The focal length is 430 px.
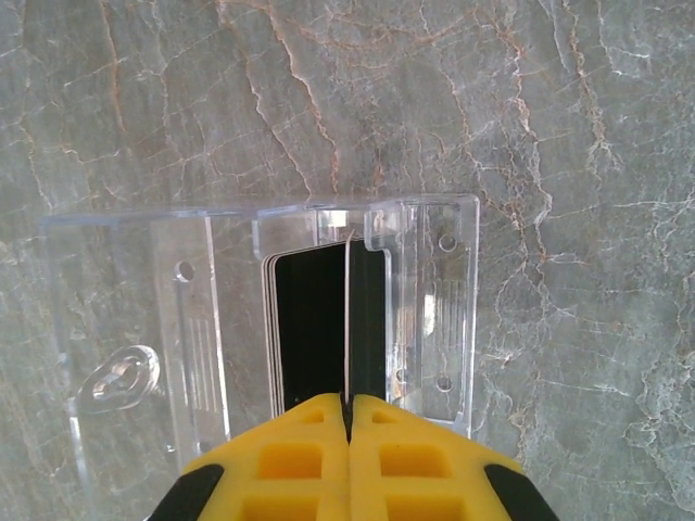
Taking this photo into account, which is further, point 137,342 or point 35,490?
point 35,490

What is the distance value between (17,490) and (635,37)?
432mm

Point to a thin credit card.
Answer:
(348, 315)

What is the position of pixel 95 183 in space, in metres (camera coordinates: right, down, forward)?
(-0.135, -0.038, 0.221)

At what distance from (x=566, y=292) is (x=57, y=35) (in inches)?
10.45

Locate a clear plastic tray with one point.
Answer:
(163,326)

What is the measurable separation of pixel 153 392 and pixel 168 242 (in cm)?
8.9

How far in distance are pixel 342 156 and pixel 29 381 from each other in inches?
9.92

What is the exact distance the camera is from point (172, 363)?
0.228m

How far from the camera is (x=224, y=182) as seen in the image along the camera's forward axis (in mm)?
198

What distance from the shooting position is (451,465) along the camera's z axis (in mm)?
64

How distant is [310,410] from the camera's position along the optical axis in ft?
0.267

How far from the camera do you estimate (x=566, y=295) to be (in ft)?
0.532

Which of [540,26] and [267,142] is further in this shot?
[267,142]

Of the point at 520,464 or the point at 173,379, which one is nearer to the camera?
the point at 520,464

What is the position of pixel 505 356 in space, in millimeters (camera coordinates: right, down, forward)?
(63, 41, 174)

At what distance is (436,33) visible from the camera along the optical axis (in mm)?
158

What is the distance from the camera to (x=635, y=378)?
160 millimetres

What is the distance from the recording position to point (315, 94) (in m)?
0.176
